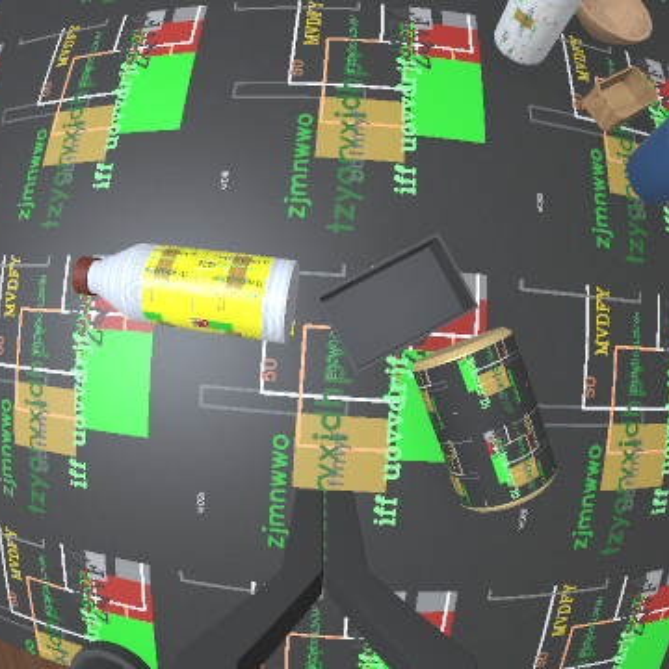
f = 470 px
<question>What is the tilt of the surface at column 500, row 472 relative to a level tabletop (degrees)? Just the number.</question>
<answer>17</answer>
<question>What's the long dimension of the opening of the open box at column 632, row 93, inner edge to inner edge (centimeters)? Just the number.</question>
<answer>6.4</answer>
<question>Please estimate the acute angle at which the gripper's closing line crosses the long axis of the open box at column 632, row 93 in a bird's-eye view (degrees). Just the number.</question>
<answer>33</answer>
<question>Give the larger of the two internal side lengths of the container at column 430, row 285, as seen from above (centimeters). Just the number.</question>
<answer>9.3</answer>
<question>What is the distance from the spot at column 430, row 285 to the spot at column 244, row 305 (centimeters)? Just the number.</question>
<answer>14.2</answer>
